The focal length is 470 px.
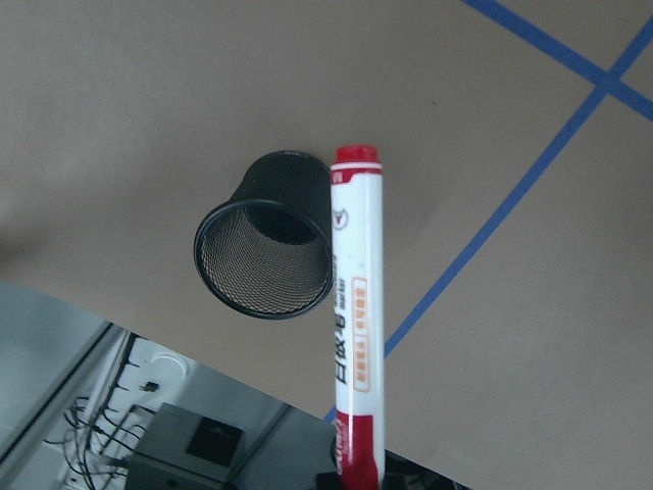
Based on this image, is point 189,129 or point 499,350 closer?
point 189,129

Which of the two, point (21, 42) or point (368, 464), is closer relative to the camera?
point (368, 464)

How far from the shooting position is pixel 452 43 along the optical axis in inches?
12.49

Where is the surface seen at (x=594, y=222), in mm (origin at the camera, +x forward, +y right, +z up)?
(369, 209, 20)

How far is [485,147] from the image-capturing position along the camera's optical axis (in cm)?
35.0

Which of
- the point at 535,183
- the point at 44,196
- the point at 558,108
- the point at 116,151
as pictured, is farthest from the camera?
the point at 44,196

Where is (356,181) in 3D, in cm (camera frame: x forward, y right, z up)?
(12.3, 0.8, 1.7)

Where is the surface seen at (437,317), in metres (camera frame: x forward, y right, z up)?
(0.431, 0.101, -0.065)

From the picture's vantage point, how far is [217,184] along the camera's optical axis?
0.39m

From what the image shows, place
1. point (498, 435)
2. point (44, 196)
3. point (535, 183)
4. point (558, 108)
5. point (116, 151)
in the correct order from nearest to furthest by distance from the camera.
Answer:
point (558, 108), point (535, 183), point (116, 151), point (44, 196), point (498, 435)

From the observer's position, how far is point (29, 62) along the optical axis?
35.6cm

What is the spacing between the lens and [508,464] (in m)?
0.52

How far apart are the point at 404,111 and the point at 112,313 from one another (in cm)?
34.3

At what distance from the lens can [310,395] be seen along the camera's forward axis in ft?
1.65

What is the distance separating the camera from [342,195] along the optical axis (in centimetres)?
12.5

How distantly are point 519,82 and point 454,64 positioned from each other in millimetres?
46

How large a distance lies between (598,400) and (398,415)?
0.639 feet

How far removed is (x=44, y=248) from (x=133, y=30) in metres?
0.23

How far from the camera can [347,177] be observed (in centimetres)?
12.4

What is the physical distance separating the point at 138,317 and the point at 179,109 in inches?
8.76

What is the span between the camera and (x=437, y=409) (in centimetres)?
48.9

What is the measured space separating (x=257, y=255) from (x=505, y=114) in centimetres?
21.1

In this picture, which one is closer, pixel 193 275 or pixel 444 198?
pixel 444 198
